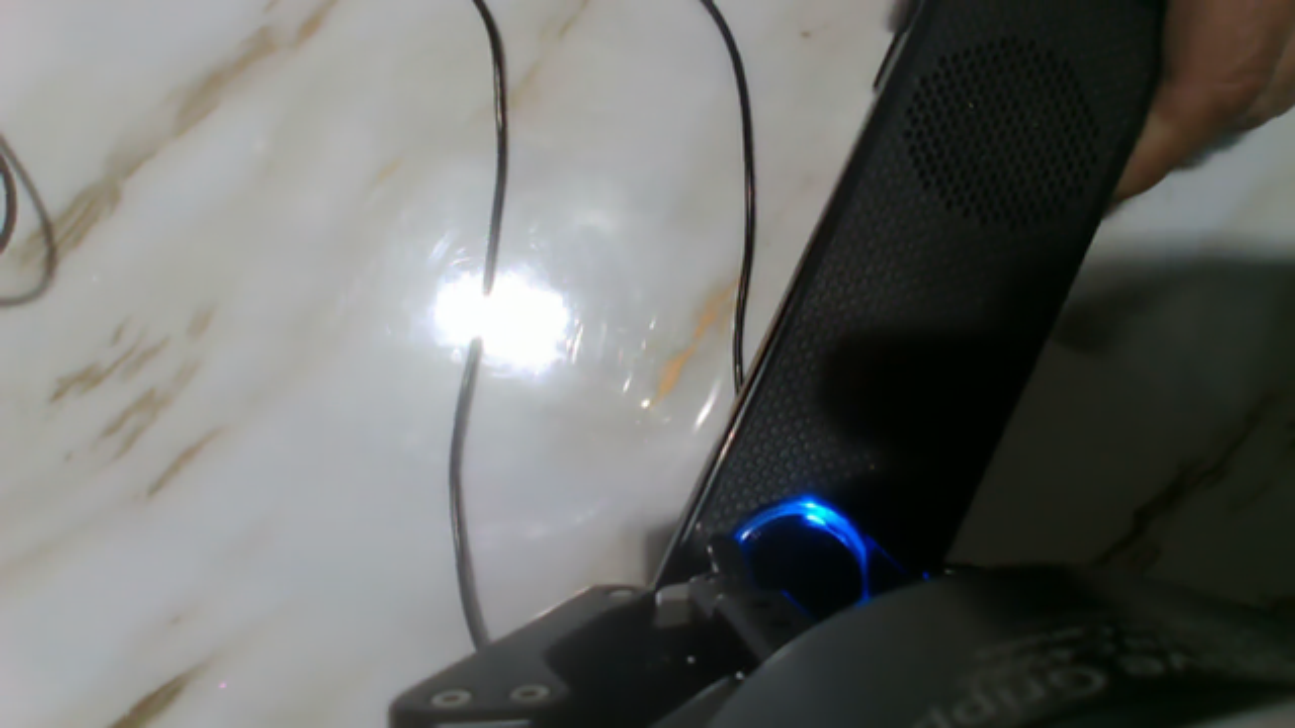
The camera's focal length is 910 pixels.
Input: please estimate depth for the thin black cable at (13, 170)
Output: 270 millimeters.
